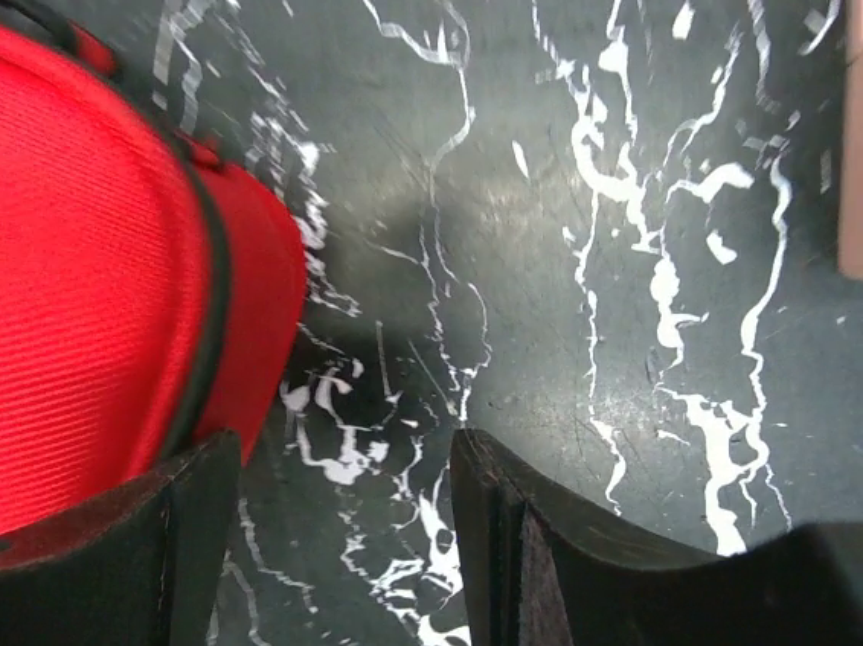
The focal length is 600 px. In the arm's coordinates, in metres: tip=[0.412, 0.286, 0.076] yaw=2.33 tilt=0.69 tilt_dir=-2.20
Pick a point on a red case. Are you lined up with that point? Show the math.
Red case: pixel (95, 281)
Where the gripper would land, going straight down: (374, 384)
Offset right in the image ≈ -0.043 m
Offset up in the image ≈ 0.040 m
Image right, in the arm's axes = (cos(yaw), sin(yaw)) = (cos(2.33), sin(2.33)) = (-0.688, 0.725)
Image up, in the arm's axes = (-sin(yaw), cos(yaw)) = (-0.725, -0.688)
Move = offset right · image right + offset up · image up = -0.043 · (-0.688, 0.725) + 0.040 · (-0.725, -0.688) = (0.001, -0.059) m
Target = tip + move = (0.412, 0.286) + (0.001, -0.059) = (0.413, 0.227) m
Distance to move = √(0.001² + (-0.059)²) = 0.059 m
Lined up (within 0.02 m)? 0.059 ≥ 0.02, so no
